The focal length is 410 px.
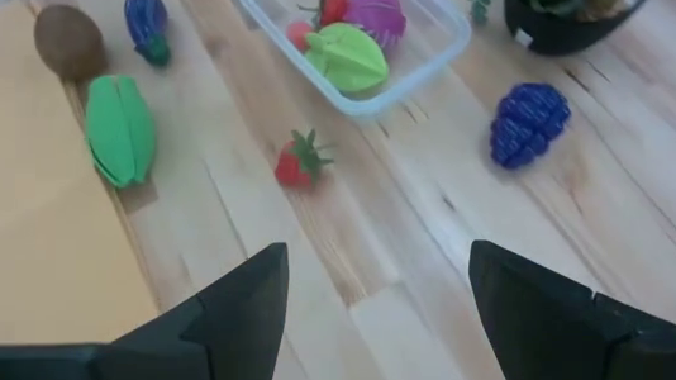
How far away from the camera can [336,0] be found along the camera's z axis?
343mm

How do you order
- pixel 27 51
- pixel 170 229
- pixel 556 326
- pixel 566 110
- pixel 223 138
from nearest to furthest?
pixel 556 326
pixel 566 110
pixel 170 229
pixel 223 138
pixel 27 51

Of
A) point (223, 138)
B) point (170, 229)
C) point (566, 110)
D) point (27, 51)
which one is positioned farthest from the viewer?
point (27, 51)

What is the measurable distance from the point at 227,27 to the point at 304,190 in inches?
7.36

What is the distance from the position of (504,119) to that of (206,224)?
23.2 centimetres

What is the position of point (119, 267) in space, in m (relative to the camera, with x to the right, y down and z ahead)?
(-0.155, 0.055, 0.292)

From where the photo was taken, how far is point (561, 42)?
31.6 cm

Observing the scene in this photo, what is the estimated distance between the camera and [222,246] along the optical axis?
30.5 centimetres

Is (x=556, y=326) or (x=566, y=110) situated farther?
(x=566, y=110)

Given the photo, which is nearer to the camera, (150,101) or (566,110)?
(566,110)

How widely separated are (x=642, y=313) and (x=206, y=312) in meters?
0.071

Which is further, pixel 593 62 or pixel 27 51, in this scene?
pixel 27 51

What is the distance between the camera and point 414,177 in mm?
314

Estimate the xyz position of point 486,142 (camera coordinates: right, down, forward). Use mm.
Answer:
(117, -37, 320)

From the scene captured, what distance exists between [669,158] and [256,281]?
0.349 meters

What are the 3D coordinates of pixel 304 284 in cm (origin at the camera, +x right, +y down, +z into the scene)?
(-2.3, 6.6, 29.0)

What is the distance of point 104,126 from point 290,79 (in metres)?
0.151

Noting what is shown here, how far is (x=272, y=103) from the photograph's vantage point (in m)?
0.350

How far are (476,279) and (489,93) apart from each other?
0.894 feet

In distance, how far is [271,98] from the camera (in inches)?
13.85

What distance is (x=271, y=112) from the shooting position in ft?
1.137

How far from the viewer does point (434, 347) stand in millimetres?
268

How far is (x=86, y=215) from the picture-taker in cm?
31.0
